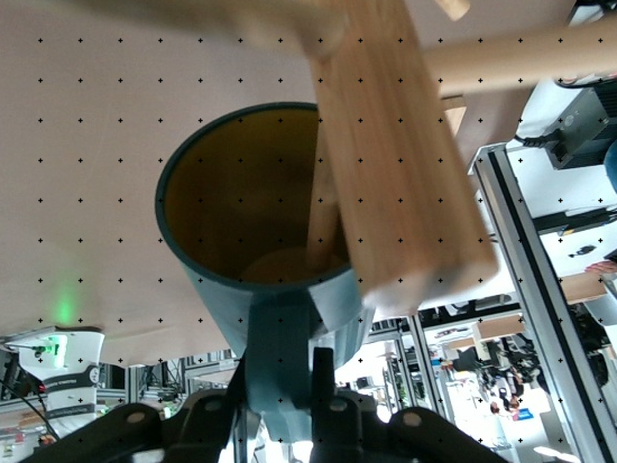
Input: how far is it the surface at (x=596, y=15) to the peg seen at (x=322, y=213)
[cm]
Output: 45.5 centimeters
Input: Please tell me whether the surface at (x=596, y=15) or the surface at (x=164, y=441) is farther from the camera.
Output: the surface at (x=596, y=15)
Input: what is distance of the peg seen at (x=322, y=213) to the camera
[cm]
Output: 13.1 centimeters
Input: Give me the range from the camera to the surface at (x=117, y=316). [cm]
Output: 108.3 centimeters
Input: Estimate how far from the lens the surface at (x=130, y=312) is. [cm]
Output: 107.2 centimeters
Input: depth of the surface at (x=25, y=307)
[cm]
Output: 91.4 centimeters
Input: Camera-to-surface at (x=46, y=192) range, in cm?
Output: 53.9 centimeters
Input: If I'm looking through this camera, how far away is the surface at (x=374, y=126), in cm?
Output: 8.3 centimeters
